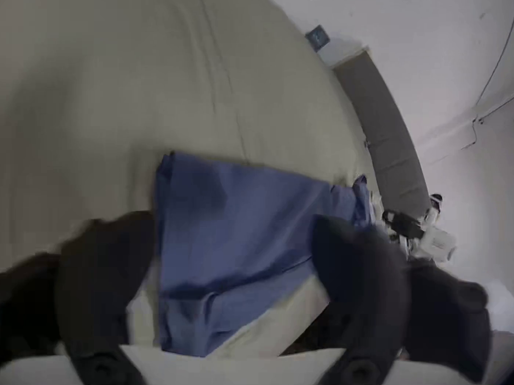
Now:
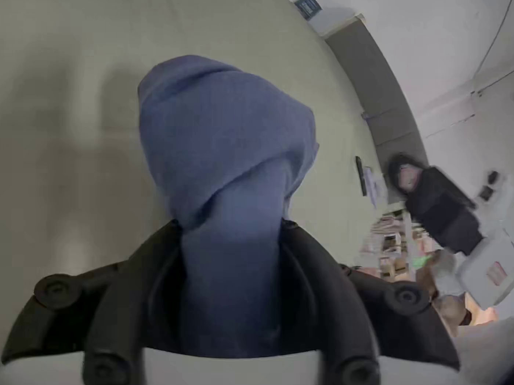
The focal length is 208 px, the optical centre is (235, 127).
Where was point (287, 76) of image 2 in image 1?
[299, 103]
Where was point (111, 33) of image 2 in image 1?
[169, 54]
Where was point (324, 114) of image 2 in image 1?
[329, 139]
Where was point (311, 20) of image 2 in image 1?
[320, 51]
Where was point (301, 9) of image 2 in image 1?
[312, 41]
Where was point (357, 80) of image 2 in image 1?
[360, 109]
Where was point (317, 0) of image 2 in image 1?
[326, 32]
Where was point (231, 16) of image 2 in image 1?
[255, 47]
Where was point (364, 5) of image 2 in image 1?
[370, 36]
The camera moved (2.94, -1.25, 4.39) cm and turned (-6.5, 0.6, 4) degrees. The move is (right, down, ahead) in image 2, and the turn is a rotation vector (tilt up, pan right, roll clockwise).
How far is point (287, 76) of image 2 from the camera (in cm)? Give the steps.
Same point in image 1: (299, 103)
Lens distortion: small
With the camera's turn undone = (299, 103) rotated by (6.5, -0.6, -4) degrees = (295, 74)
Parallax in x = 295 − 287 = 8 px, too small to triangulate
Estimated depth ≈ 40.5 cm
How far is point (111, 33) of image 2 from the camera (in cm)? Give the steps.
Same point in image 1: (169, 54)
Lens distortion: too large to triangulate
Estimated depth ≈ 14.4 cm
